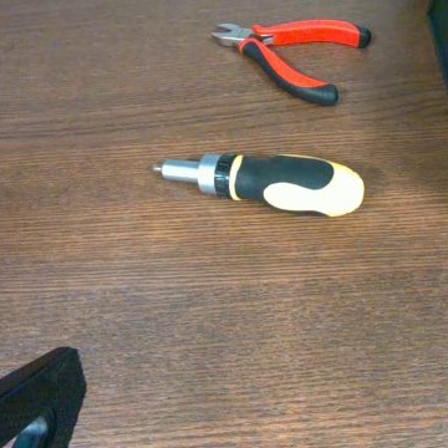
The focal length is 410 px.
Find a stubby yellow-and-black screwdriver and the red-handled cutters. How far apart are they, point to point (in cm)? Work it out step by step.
Stubby yellow-and-black screwdriver: at (274, 183), depth ~ 20.0 cm
Red-handled cutters: at (306, 34), depth ~ 28.1 cm
Difference across the image ~ 11.5 cm
Depth difference = 28.1 - 20.0 = 8.1 cm
Total distance = sqrt(difference across the image**2 + depth difference**2) = sqrt(11.5**2 + 8.1**2) = 14.1 cm
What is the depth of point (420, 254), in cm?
20.7
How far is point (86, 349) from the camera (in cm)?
19.4
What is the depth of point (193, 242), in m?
0.218
